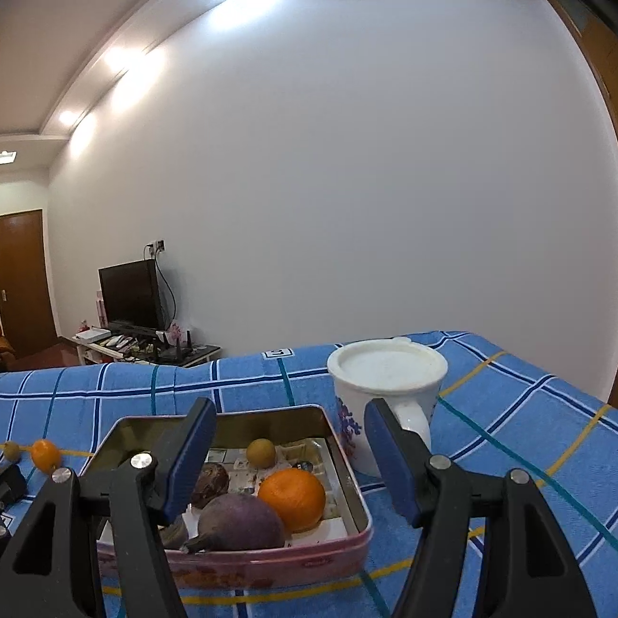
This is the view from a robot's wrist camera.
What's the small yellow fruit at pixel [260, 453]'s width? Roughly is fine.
3cm
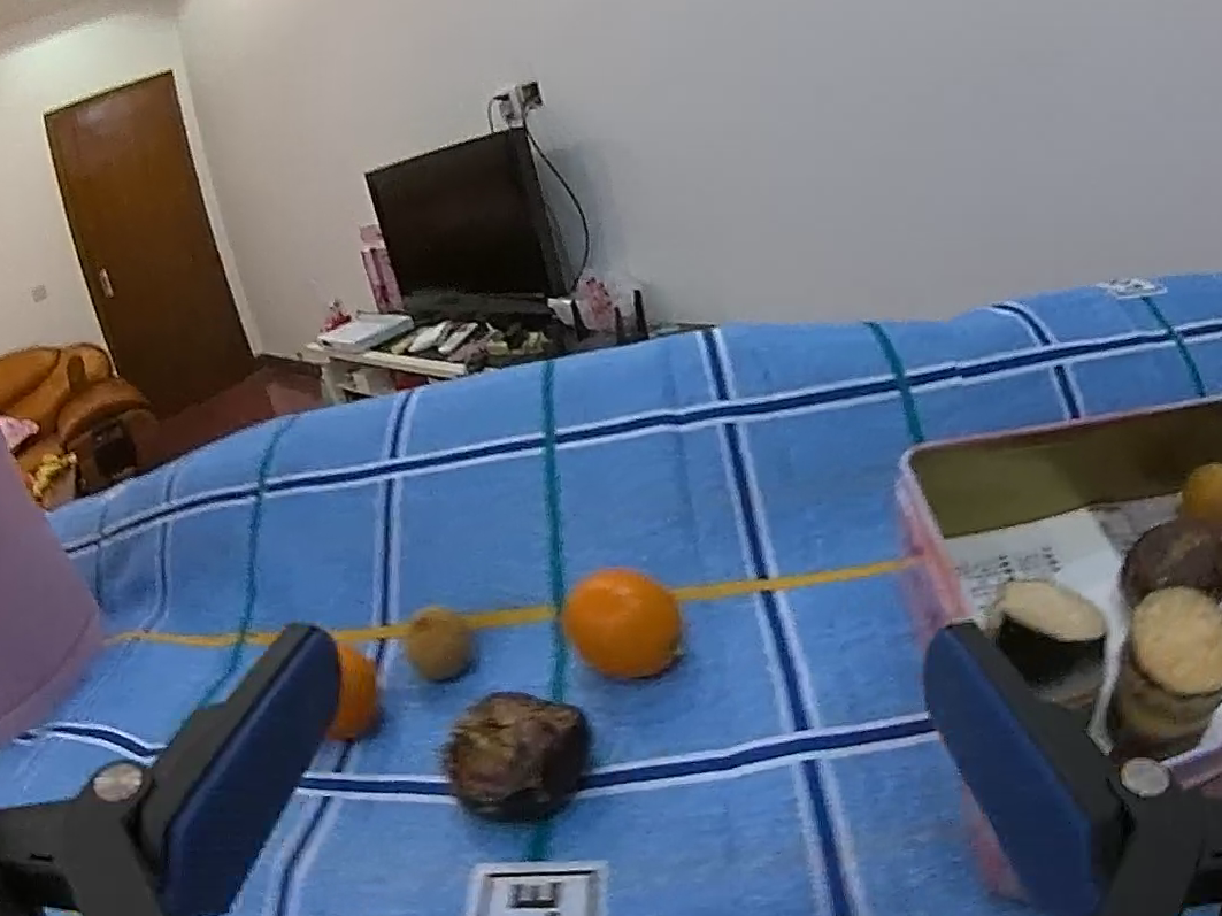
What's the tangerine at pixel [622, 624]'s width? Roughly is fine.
4cm
